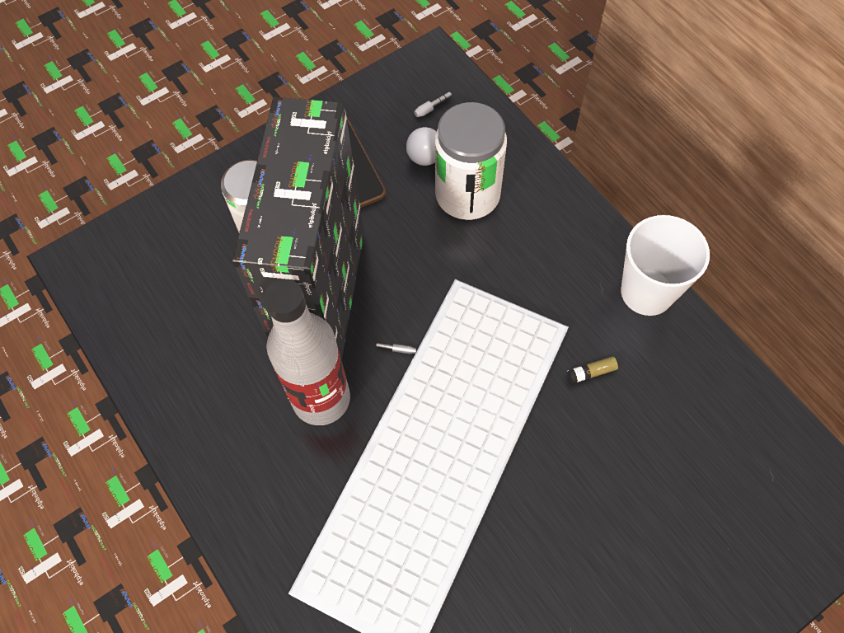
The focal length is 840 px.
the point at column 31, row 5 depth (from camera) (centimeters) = 212.1
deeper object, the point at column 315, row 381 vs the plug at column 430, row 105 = plug at column 430, row 105
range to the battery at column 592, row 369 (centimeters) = 85.4
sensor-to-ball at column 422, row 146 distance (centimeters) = 94.5
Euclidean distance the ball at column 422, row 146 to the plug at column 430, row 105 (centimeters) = 8.4
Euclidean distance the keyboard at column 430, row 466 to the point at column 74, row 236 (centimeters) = 48.2
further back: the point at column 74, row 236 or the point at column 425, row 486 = point at column 74, row 236
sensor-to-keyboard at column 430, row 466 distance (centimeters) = 81.4
